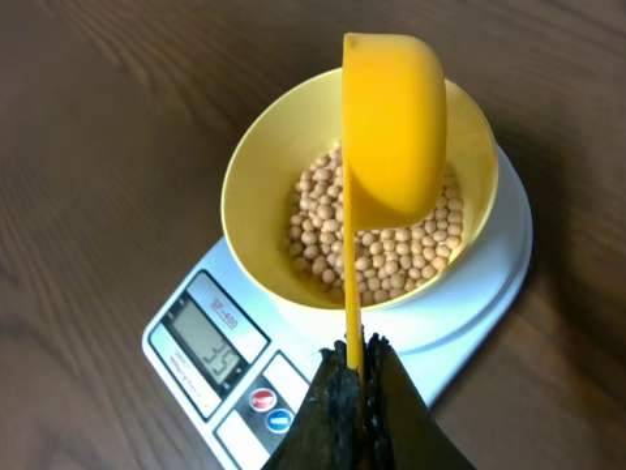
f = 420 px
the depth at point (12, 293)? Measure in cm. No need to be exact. 34
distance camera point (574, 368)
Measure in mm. 190
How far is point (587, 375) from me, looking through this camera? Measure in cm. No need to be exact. 19
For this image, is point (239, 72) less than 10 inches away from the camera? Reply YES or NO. NO
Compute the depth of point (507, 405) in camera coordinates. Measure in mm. 194
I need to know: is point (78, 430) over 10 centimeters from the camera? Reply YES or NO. YES
